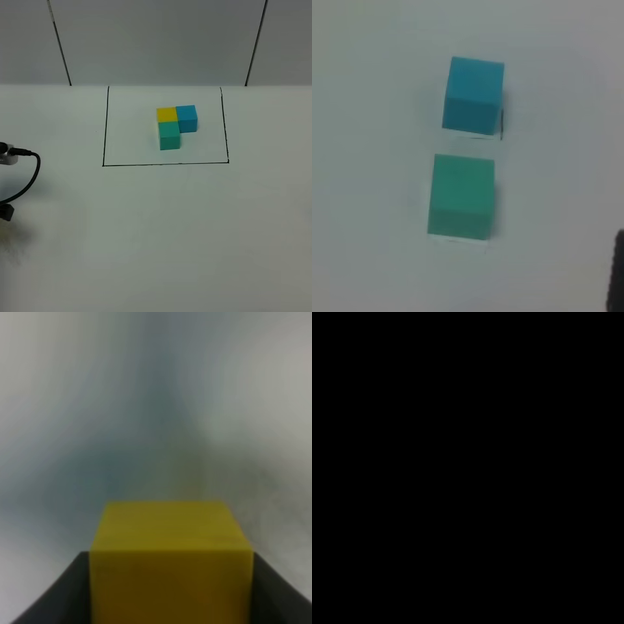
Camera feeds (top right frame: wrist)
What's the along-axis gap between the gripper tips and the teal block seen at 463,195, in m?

Around 0.214 m forward.

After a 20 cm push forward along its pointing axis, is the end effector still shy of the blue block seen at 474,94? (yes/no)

yes

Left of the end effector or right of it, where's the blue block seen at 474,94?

The answer is right.

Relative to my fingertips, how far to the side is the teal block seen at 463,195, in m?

0.050 m to the right or so.

